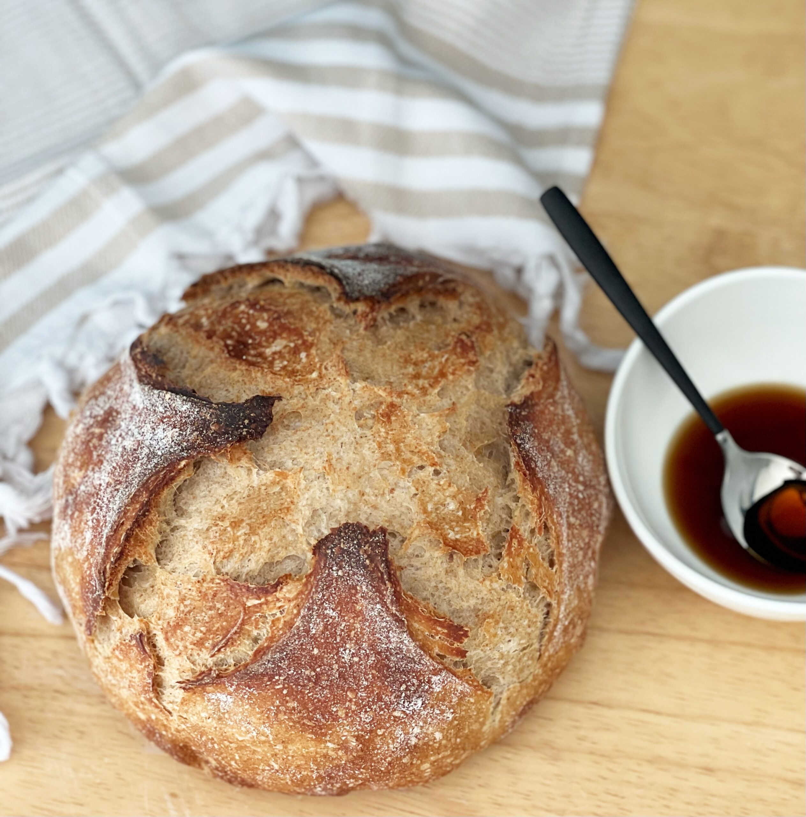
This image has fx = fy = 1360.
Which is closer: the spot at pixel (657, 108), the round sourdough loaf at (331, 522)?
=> I'd say the round sourdough loaf at (331, 522).
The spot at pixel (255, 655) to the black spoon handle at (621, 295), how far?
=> About 19.1 cm.
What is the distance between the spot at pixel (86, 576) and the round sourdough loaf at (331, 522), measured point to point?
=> About 9.0 cm apart.
